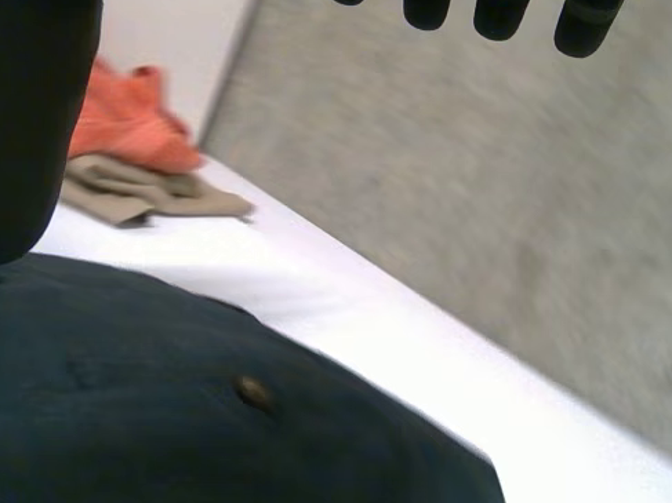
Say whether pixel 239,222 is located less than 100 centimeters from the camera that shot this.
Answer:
Yes.
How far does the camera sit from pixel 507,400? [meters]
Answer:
I'd say 0.515 meters.
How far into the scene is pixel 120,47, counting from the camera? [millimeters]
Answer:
824 millimeters.
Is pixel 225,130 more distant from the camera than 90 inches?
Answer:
No.
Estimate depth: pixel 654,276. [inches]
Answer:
22.3 inches.
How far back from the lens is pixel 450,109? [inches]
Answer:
Close to 27.4 inches.
